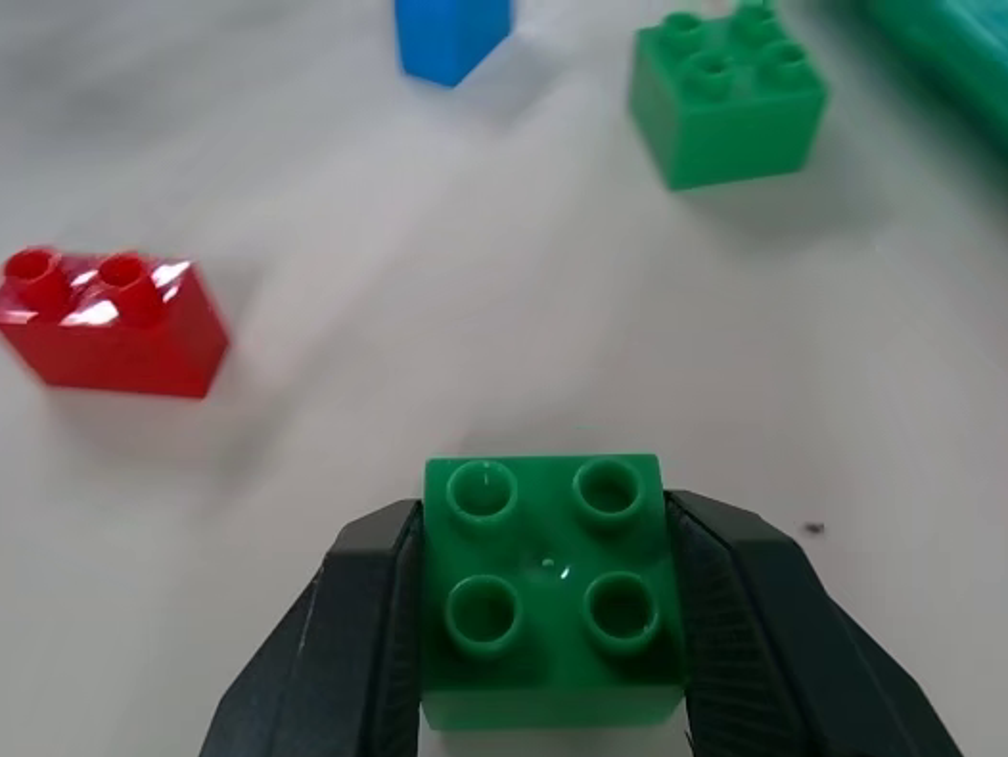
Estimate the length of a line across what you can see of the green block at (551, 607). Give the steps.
Actual size: about 3.5 cm
Edge pixels: (549, 457), (553, 728)
Size in pixels = sqrt((553 - 549)^2 + (728 - 457)^2) = 271 px
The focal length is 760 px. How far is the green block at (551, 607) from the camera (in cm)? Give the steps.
Distance = focal length * actual size / size in pixels = 760 * 3.5 / 271 = 9.8 cm
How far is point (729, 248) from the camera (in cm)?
16.0
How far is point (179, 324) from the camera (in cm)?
13.0
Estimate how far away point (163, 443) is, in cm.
14.0
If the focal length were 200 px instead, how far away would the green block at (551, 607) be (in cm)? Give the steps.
Distance = focal length * actual size / size in pixels = 200 * 3.5 / 271 = 2.6 cm
